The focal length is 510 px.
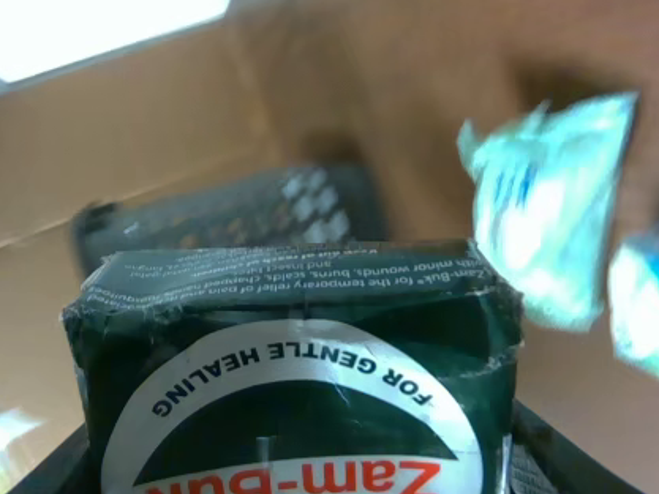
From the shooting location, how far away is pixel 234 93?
833mm

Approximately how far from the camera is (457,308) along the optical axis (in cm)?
6.8

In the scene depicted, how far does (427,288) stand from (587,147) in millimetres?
187

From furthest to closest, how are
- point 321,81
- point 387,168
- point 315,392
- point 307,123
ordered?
point 307,123 > point 321,81 > point 387,168 > point 315,392

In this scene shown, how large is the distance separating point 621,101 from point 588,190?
0.038 m

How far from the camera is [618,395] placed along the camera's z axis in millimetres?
303

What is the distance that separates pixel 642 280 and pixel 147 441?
20.7 centimetres

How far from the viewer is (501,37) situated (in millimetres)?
272

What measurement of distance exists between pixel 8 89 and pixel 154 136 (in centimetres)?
22.1

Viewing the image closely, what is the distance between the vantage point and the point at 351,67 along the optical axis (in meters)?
0.449

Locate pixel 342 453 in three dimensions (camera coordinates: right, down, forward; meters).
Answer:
(0.002, 0.028, 0.068)

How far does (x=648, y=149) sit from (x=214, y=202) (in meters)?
0.341

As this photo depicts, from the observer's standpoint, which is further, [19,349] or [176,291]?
[19,349]

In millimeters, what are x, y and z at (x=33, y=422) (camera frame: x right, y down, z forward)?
(-482, 287, 792)

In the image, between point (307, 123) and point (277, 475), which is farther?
point (307, 123)

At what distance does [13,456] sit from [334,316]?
3.115 feet

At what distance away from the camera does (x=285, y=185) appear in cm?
48.7

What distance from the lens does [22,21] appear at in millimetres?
586

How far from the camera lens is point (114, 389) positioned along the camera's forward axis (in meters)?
0.065

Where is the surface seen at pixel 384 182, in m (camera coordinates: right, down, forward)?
(0.050, -0.060, 0.480)

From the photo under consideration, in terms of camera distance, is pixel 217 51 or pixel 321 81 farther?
pixel 217 51

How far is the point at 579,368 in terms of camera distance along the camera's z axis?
12.85 inches

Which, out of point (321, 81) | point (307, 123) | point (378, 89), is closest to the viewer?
point (378, 89)
